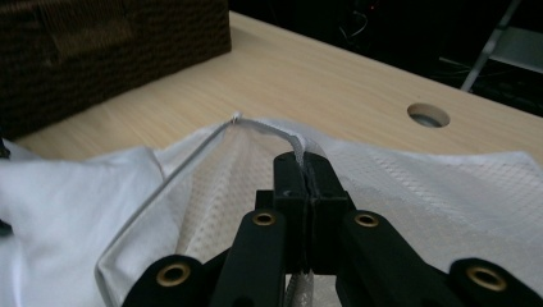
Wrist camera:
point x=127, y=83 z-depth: 365mm
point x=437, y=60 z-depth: 1303mm
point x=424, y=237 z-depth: 211mm
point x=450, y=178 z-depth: 255mm
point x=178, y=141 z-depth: 298mm
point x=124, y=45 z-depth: 337mm
